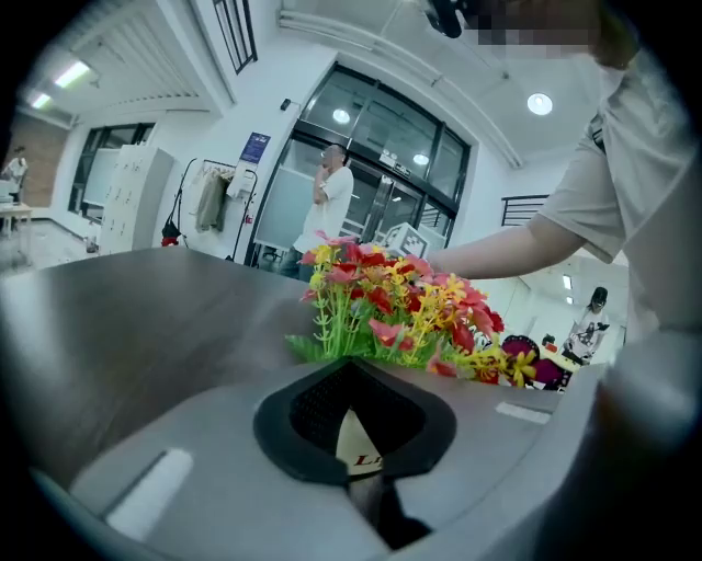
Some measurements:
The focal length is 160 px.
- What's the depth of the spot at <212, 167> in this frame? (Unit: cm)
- 145.9 centimeters.
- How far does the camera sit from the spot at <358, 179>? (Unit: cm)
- 252.4 centimeters.
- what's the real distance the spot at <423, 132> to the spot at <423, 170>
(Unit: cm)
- 93.6 centimeters.
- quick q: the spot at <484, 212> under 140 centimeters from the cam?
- No.
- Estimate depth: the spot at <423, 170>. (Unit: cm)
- 283.2 centimeters.
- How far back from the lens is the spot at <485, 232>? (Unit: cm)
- 310.6 centimeters.
